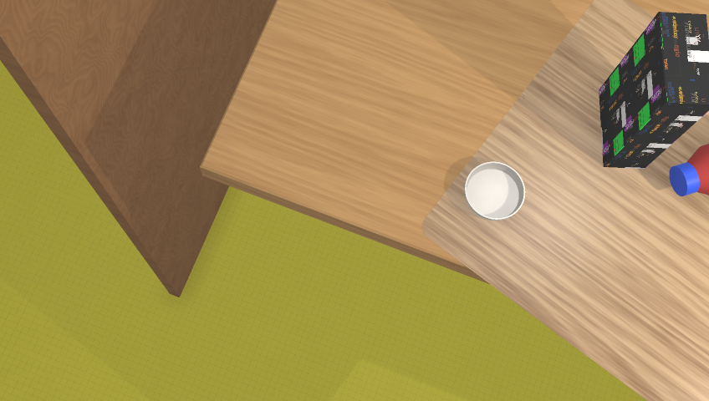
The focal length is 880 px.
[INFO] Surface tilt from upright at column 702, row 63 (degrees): 90 degrees
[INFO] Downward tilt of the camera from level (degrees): 72 degrees
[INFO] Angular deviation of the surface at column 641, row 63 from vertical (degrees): 0 degrees
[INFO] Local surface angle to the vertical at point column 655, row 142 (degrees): 0 degrees
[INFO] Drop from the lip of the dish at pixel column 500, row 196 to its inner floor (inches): 0.4 inches
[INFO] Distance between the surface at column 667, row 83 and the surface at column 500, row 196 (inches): 7.7 inches
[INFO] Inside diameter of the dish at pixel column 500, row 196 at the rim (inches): 2.2 inches
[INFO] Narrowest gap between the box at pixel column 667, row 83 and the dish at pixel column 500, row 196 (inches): 3.4 inches
